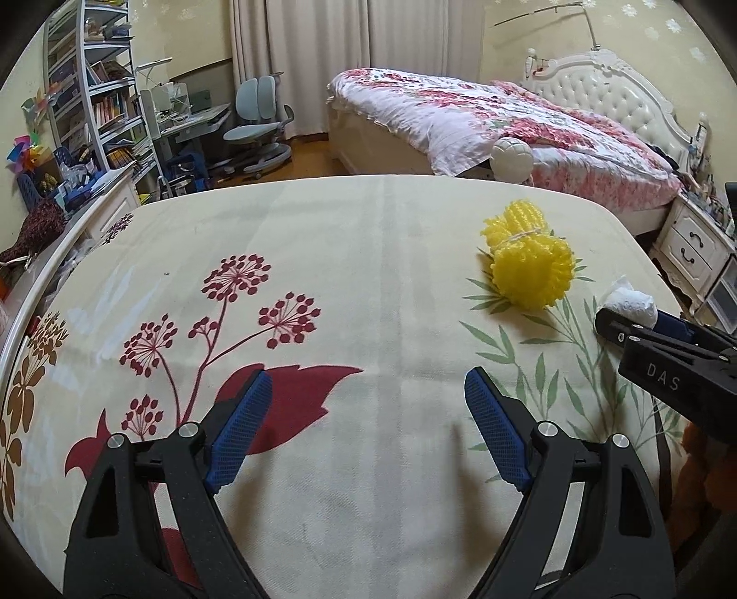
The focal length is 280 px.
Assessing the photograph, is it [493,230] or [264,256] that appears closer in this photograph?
[493,230]

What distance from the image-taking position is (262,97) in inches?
68.03

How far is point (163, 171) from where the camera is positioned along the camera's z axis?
1.375 m

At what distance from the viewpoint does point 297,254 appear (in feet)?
0.706

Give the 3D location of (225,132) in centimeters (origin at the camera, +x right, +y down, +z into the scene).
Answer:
(-131.4, -150.9, 202.5)

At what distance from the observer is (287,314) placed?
0.173 m

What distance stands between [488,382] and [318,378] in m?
0.084

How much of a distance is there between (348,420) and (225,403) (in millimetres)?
61

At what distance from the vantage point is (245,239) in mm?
234

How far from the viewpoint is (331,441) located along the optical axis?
0.119 m

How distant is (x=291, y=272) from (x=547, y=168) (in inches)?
25.14

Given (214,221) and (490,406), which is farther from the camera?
(214,221)

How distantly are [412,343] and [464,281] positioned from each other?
6.4 centimetres

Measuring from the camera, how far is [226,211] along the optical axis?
0.277 metres

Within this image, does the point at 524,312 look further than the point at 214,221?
No

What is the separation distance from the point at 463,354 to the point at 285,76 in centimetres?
277.4

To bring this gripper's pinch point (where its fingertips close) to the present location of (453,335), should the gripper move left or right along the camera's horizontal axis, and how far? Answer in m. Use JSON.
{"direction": "right", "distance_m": 0.048}

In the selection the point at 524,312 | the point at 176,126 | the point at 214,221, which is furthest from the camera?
the point at 176,126

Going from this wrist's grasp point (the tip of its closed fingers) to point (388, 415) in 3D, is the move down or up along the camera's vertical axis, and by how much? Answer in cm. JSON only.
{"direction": "down", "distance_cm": 2.1}

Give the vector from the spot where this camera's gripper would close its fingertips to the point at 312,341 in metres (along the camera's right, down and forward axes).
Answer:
(-0.032, -0.010, 0.028)

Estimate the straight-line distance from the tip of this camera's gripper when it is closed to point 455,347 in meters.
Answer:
0.053

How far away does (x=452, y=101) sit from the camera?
2.393ft

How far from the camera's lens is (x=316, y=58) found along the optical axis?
1.843m

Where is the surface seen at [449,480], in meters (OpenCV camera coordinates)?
(0.035, 0.081, 0.104)

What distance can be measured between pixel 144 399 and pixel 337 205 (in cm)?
23.3

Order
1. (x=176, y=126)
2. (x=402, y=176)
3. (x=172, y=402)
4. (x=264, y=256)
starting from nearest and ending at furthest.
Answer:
(x=172, y=402)
(x=264, y=256)
(x=402, y=176)
(x=176, y=126)

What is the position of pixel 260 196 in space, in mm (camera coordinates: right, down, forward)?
(-124, -116, 294)
